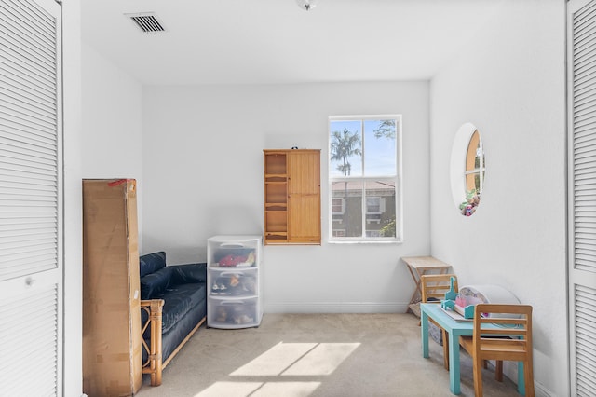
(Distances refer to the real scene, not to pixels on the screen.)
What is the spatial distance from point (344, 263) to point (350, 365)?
1.57 metres

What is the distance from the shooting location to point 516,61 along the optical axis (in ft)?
8.32

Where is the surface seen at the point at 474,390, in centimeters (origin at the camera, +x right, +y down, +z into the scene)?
(130, 141, 240)

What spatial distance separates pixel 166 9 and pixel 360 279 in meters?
3.63

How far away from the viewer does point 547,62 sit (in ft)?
7.27

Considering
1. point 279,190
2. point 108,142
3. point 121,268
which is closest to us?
point 121,268

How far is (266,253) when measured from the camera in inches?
171

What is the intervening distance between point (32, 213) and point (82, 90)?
192 cm

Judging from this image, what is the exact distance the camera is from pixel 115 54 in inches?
137

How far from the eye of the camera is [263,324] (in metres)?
3.90

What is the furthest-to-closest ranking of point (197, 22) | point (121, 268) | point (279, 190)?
point (279, 190) → point (197, 22) → point (121, 268)

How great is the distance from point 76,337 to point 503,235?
324cm

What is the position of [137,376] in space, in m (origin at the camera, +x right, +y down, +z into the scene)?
(-1.23, 1.36, 2.50)

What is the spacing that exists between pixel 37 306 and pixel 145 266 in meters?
1.86

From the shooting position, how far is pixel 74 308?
203 cm

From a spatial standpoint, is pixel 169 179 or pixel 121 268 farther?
pixel 169 179

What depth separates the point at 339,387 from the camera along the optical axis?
100 inches

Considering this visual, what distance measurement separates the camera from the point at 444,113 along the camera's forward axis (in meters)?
3.87

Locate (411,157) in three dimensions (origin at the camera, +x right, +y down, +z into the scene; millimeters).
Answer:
(1511, -554, 4340)

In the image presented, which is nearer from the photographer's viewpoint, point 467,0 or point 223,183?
point 467,0

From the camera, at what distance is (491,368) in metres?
2.80

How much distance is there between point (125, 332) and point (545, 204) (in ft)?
10.3
